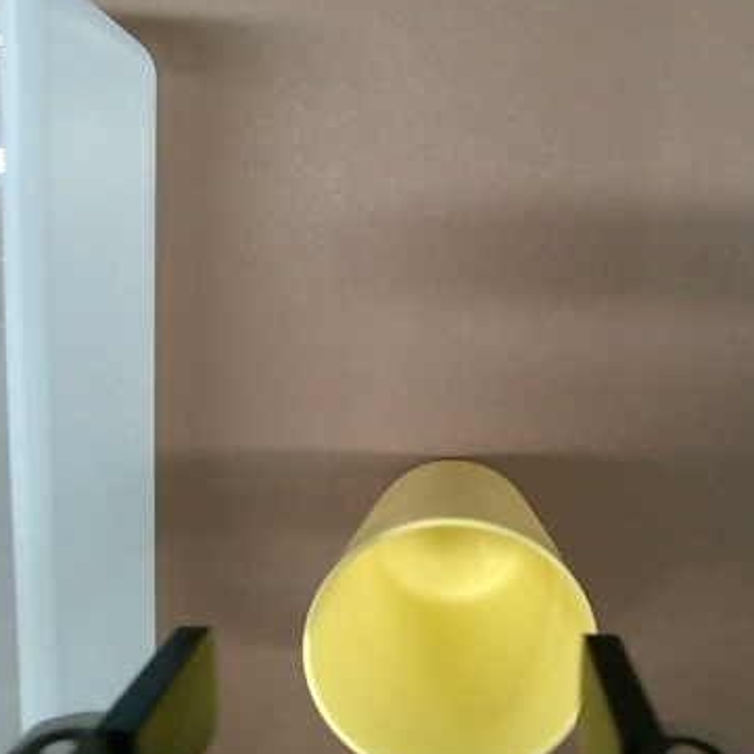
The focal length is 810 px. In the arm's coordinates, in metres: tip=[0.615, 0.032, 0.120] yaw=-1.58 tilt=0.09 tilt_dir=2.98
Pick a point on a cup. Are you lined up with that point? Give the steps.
Cup: pixel (445, 652)
Spot straight below the gripper: (422, 499)
Offset right in the picture ~ 0.007 m
Offset up in the picture ~ -0.047 m
Picture right, in the arm's axes = (cos(yaw), sin(yaw)) = (cos(-1.58), sin(-1.58)) = (-0.009, -1.000)
Picture up, in the arm's axes = (-sin(yaw), cos(yaw)) = (1.000, -0.009)
Move = offset right * picture right + offset up * picture up = 0.007 * (-0.009, -1.000) + (-0.047) * (1.000, -0.009) = (-0.047, -0.007) m
Target = tip + move = (0.615, 0.032) + (-0.047, -0.007) = (0.568, 0.025) m
Length of the move = sqrt((-0.047)**2 + (-0.007)**2) = 0.048 m
Lined up (within 0.02 m)? 0.048 >= 0.02, so no
